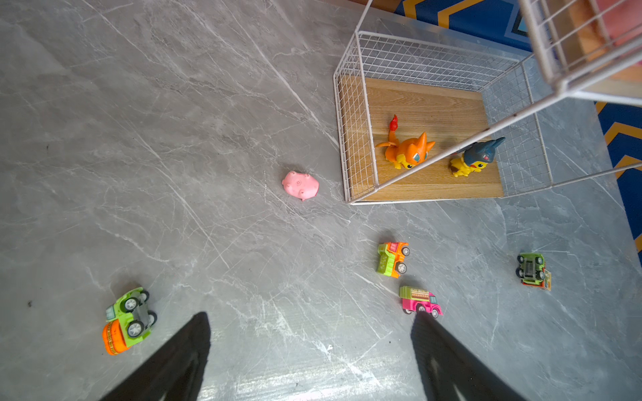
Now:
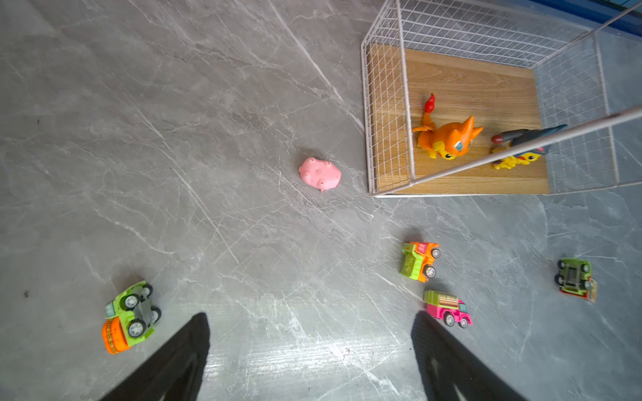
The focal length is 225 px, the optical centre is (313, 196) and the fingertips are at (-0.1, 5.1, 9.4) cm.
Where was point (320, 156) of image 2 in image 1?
[301, 170]
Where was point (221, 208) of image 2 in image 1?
[212, 218]
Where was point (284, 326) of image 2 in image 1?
[272, 325]
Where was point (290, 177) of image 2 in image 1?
[274, 189]
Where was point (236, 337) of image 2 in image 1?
[228, 337]
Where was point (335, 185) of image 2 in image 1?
[314, 194]
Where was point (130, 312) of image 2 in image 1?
[129, 314]
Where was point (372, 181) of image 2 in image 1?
[348, 191]
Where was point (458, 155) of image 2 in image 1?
[416, 165]
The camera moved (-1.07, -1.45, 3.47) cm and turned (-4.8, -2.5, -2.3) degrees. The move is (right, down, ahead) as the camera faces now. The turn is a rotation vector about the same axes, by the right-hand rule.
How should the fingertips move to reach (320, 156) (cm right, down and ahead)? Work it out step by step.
In image 1: (301, 170)
Lens distortion: small
With the camera's turn undone = (301, 170) rotated by (4.8, 2.5, 2.3) degrees = (312, 150)
Parallax in x = 312 - 320 = -8 px, too small to triangulate
Estimated depth: about 28.0 cm
Right of the camera: about 0.9 cm
Down from the camera: about -4.7 cm
From the fingertips = (right, down, depth) - fingertips = (0.9, -4.7, 28.0) - (-0.1, 5.1, 9.4) = (1.0, -9.8, 18.6) cm
Between the fingers? no
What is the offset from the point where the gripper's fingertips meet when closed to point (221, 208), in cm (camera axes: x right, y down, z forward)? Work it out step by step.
In image 1: (212, 218)
Lens distortion: small
With the camera's turn undone = (212, 218) rotated by (4.8, 2.5, 2.3) degrees = (224, 195)
Parallax in y = 195 - 208 = -13 px
Pixels from centre = 195 - 196 = -1 px
Depth = (focal length * move down - pixels from centre * move ahead) / parallax = (225 * (-1.45) - (-1) * 3.47) / (-13) = (-326.25 - (-3.47)) / (-13) = -322.78 / (-13) = 24.8 cm
Right of the camera = (x - centre x) * depth / focal length = (221 - 313) * 24.8 / 225 = -10.1 cm
Down from the camera = (y - centre y) * depth / focal length = (208 - 196) * 24.8 / 225 = 1.3 cm
From the fingertips = (right, down, depth) - fingertips = (-10.1, 1.3, 24.8) - (-0.1, 5.1, 9.4) = (-10.0, -3.8, 15.4) cm
Between the fingers? no
